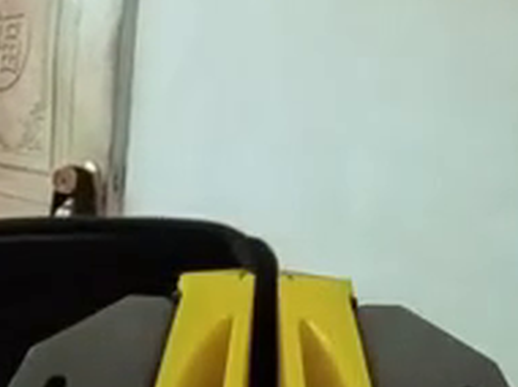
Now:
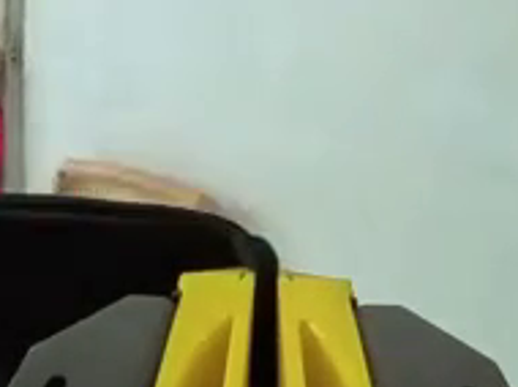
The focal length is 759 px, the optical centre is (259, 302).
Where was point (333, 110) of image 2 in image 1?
[411, 244]
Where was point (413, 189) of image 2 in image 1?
[481, 315]
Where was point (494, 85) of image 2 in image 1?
out of view
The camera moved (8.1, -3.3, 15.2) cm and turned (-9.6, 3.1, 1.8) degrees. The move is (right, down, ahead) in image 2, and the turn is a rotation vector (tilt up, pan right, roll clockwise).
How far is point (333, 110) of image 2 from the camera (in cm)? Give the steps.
Match in image 1: (411, 244)
Lens distortion: small
With the camera's turn undone = (411, 244) rotated by (9.6, -3.1, -1.8) degrees = (368, 110)
Disparity in x = 368 - 333 = 35 px
Pixels from centre = 368 - 259 = 109 px
Depth = (focal length * move right - pixels from centre * move ahead) / disparity = (759 * 8.1 - 109 * 15.2) / 35 = (6147.9 - 1656.8) / 35 = 4491.1 / 35 = 128.3 cm
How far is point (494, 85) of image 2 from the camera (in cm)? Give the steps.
Match in image 1: out of view, so can't triangulate
Depth by eye ~ 111.0 cm
